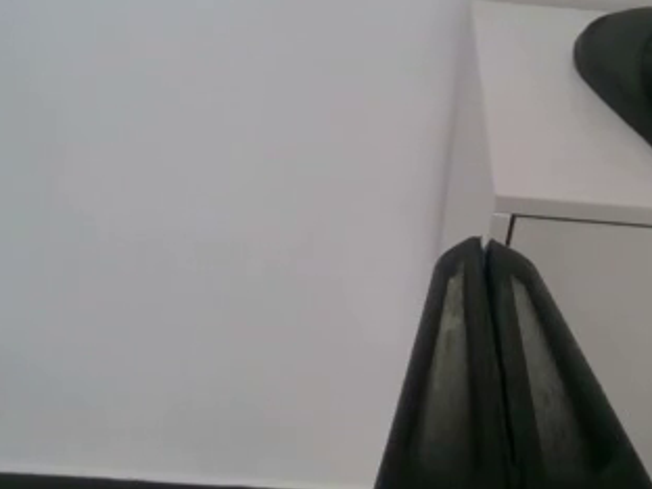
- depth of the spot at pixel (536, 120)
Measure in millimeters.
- 253 millimeters.
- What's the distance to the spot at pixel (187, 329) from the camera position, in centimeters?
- 54.5 centimeters.
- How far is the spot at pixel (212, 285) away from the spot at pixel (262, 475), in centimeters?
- 23.4 centimeters.
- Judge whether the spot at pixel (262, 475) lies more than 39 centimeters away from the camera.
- Yep.
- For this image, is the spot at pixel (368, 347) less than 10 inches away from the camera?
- Nope.
